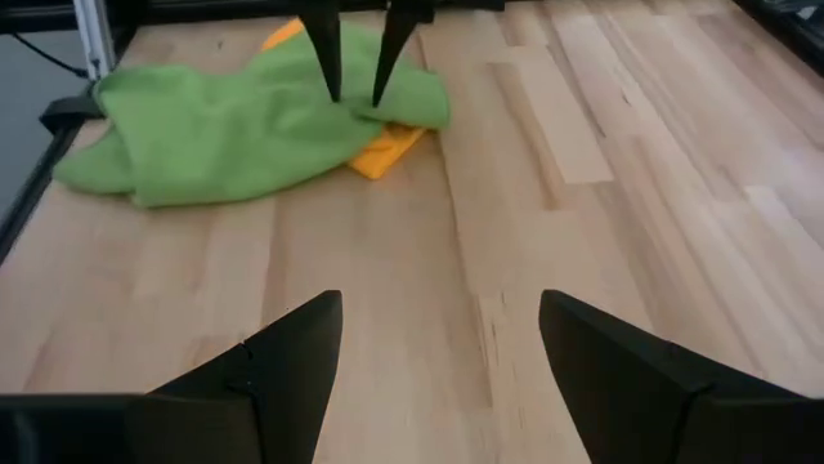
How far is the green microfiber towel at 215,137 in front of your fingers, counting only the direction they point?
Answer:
24.3 cm.
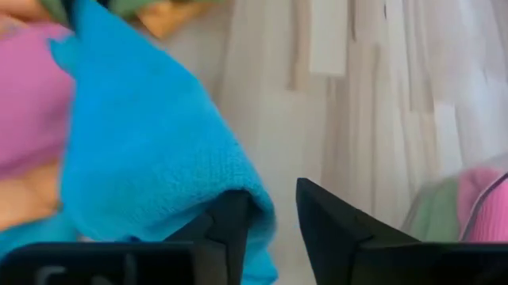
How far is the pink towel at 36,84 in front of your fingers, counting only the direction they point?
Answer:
12.0 cm.
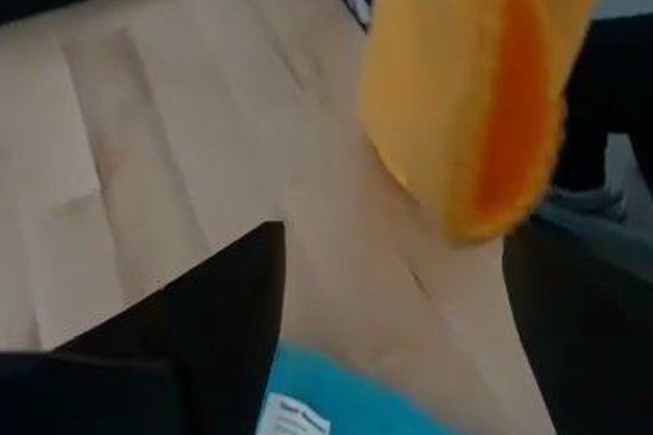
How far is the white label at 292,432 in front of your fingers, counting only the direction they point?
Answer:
8.4 cm.
